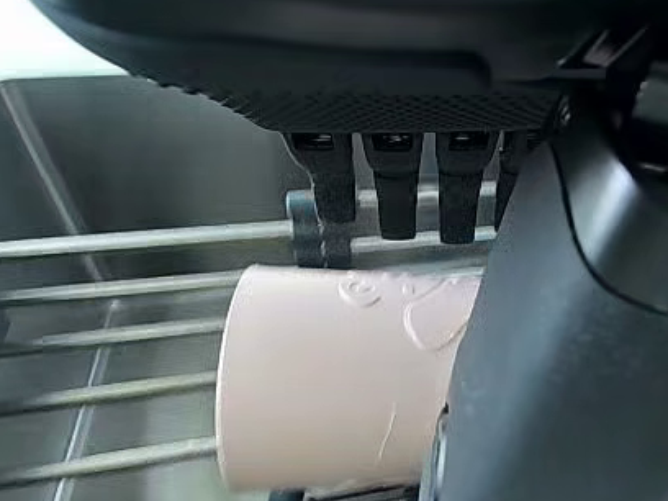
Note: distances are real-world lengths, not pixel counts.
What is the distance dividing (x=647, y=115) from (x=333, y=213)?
9.7 cm

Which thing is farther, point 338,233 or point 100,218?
point 100,218

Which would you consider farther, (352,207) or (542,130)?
(352,207)

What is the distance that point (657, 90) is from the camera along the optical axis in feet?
0.17

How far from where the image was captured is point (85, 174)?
37.5 centimetres

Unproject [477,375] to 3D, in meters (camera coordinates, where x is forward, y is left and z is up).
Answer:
(0.083, -0.024, -0.022)

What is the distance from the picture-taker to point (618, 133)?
56 mm

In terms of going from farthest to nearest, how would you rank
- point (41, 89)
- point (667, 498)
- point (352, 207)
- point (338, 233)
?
point (41, 89) → point (338, 233) → point (352, 207) → point (667, 498)

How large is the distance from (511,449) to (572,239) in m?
0.04

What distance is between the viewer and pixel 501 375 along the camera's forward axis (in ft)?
0.25

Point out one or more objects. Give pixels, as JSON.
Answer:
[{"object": "cup", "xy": [329, 374]}]

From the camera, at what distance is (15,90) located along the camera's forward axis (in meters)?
0.33

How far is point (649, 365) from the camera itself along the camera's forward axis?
2.34 inches

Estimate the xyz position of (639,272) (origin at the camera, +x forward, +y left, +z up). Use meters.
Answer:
(0.054, -0.037, -0.003)

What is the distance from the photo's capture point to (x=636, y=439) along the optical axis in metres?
0.07

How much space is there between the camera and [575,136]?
6.0 cm
